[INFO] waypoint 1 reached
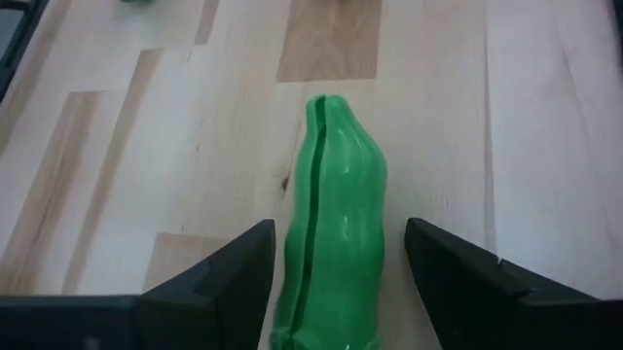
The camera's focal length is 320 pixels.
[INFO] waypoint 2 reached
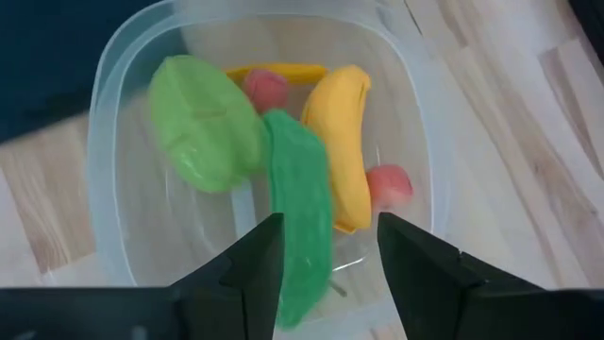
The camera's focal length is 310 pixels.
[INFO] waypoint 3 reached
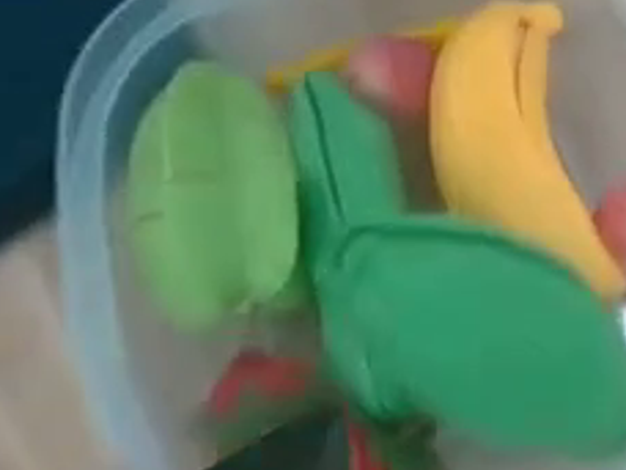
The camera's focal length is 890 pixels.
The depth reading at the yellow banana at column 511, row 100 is 242 mm.
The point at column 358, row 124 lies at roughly 251 mm from the camera.
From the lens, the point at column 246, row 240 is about 239 mm away.
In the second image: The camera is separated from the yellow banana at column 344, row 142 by 165 mm.
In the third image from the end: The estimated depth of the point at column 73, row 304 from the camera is 35 mm.
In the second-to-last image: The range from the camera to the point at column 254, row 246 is 78 mm.
